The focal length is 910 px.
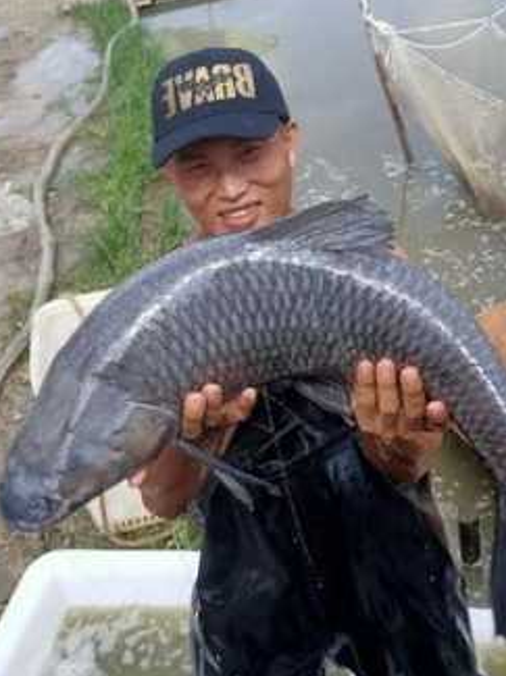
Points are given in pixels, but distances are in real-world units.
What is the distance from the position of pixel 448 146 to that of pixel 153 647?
4797 millimetres

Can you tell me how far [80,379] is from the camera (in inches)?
90.4

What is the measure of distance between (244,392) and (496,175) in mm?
5292

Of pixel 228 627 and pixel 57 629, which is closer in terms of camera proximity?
pixel 228 627

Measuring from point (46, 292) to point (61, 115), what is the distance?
3.95m

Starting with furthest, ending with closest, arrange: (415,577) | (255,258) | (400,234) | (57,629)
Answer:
(400,234), (57,629), (415,577), (255,258)

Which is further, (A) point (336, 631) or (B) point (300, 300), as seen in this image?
(A) point (336, 631)

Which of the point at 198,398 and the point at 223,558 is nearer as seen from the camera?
the point at 198,398

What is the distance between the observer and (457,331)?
7.38 feet

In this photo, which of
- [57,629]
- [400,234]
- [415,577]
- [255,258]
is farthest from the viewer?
[400,234]

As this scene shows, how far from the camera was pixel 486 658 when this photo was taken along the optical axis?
364cm

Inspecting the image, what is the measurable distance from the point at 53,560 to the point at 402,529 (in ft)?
6.71

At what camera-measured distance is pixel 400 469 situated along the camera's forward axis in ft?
8.20

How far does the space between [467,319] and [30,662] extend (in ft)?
8.60

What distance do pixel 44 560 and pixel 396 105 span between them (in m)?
5.33

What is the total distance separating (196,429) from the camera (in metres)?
2.31

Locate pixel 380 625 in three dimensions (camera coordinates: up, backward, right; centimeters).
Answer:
(-87, -277, 39)

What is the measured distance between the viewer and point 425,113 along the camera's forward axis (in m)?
7.26

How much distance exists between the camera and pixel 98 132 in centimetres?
944

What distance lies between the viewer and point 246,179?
256 cm

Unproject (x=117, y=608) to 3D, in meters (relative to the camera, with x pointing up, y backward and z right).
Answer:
(-1.19, -4.13, -0.59)

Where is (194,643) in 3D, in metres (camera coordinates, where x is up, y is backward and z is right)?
(-0.98, -2.98, -0.18)

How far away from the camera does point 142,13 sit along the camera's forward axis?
1296 centimetres
